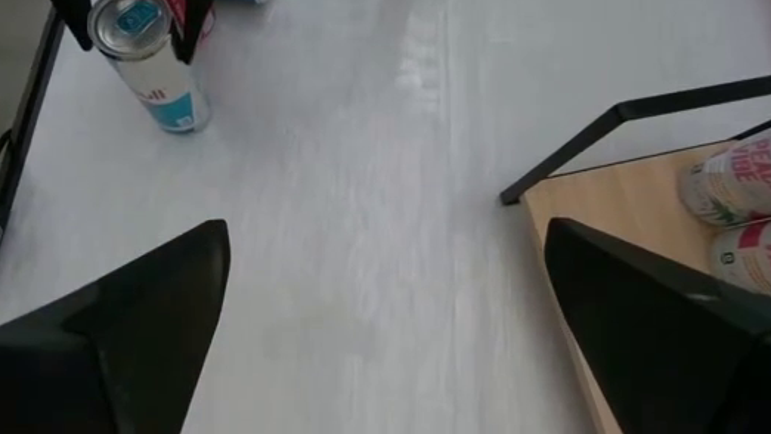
Give the horizontal offset in the image from the fingertips to the can at (755, 183). A rough figure will do.
Answer:
0.26 metres right.
Distance the end effector must still advance to draw even with the can at (755, 183)? A rough figure will do.
Answer:
0.20 metres.
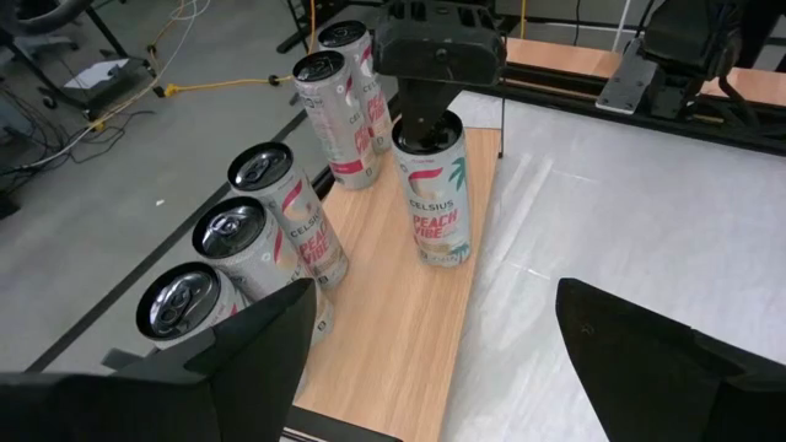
Give the horizontal offset in the image from the fingertips to the tall white canned beverage at (238, 238). A rough figure will do.
Answer:
0.12 metres left.
Distance the end effector must still advance to draw even with the tall white canned beverage at (238, 238)? A rough figure will do.
Answer:
0.15 metres.
